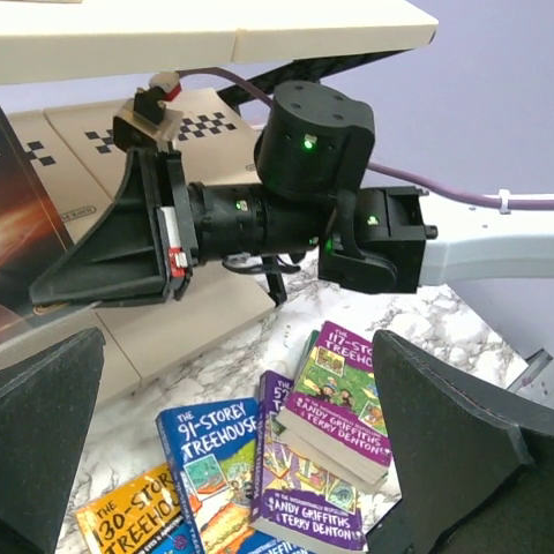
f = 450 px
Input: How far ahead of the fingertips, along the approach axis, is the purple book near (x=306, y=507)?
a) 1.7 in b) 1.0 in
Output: a)
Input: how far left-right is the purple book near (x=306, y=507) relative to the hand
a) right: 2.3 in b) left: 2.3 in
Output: a)
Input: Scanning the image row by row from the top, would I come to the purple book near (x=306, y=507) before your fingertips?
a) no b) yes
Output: a)
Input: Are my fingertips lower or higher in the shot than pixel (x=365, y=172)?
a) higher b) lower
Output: b)
